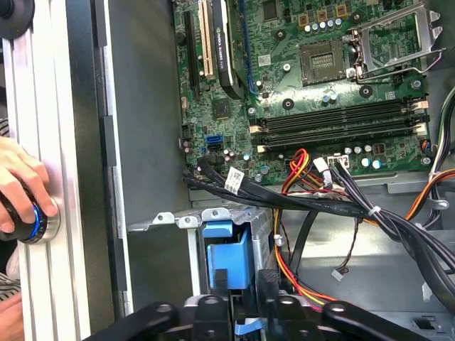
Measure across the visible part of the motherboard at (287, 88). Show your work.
True size: about 24.6 cm
Opposite edges: (180, 94), (425, 82)
Apparent size = sqrt((425 - 180)^2 + (94 - 82)^2) = 245 px
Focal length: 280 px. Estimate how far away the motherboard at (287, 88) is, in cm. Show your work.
Distance = focal length * true size / apparent size = 280 * 24.6 / 245 = 28.1 cm
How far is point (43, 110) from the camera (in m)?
0.404
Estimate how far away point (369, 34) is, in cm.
27.2
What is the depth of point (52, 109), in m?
0.400
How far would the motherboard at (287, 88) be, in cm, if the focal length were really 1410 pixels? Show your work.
Distance = focal length * true size / apparent size = 1410 * 24.6 / 245 = 141.6 cm
